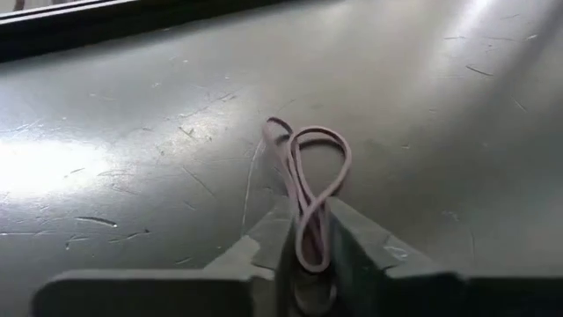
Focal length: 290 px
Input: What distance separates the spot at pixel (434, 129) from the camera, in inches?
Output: 4.2
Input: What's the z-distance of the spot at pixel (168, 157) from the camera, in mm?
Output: 105
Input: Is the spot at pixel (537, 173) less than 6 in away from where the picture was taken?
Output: yes
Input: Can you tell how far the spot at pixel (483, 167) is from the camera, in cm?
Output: 9.5
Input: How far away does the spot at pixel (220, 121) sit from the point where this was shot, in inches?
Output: 4.5
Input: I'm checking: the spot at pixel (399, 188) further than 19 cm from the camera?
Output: no
